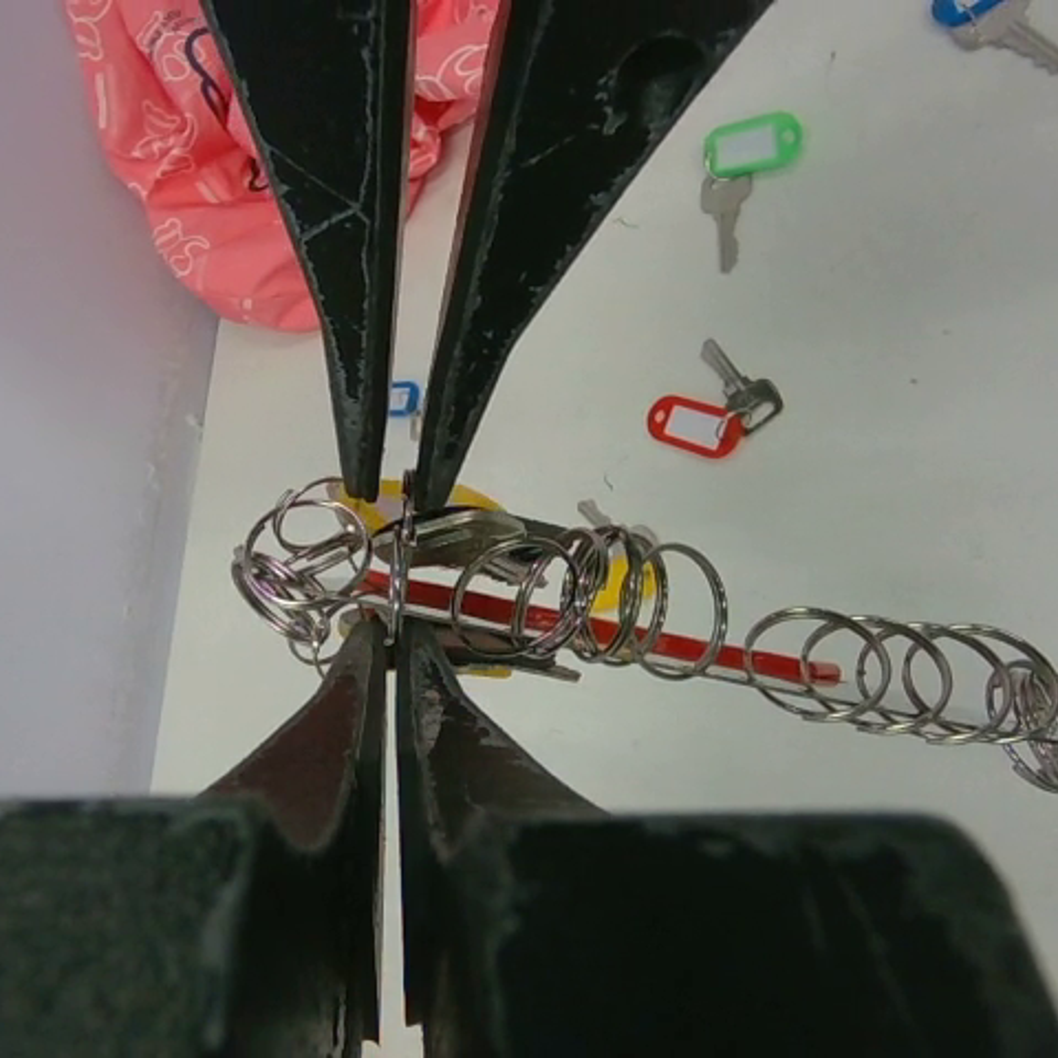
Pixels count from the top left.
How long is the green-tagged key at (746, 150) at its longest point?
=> 0.044 m
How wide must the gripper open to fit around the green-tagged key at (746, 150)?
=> 0.025 m
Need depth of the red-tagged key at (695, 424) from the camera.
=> 0.387 m
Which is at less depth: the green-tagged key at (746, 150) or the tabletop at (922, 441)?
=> the tabletop
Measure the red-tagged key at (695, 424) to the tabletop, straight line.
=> 0.093 m
